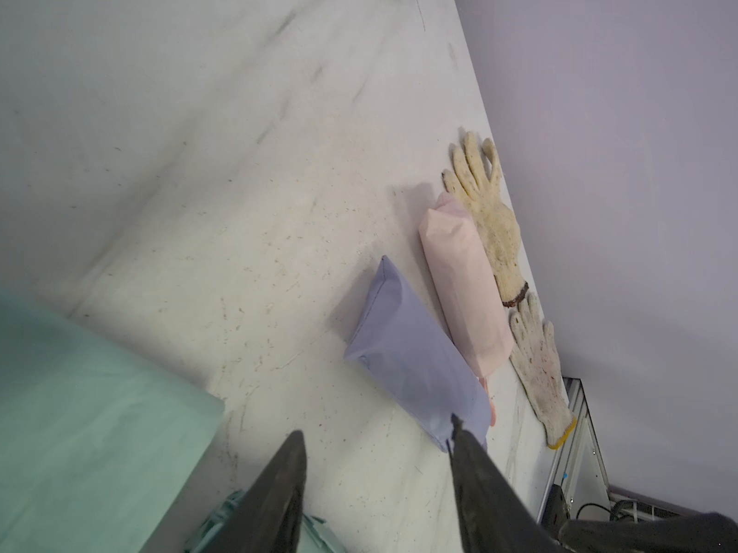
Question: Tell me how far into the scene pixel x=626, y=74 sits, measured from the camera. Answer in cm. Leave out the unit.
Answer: 37.7

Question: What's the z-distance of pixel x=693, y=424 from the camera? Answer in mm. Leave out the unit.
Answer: 496

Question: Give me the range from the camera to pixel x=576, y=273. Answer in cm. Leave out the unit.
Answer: 51.2

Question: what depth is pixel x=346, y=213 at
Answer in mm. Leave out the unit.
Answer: 252

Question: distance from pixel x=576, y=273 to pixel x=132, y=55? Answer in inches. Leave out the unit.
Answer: 23.6

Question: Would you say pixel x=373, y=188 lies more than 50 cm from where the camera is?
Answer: no

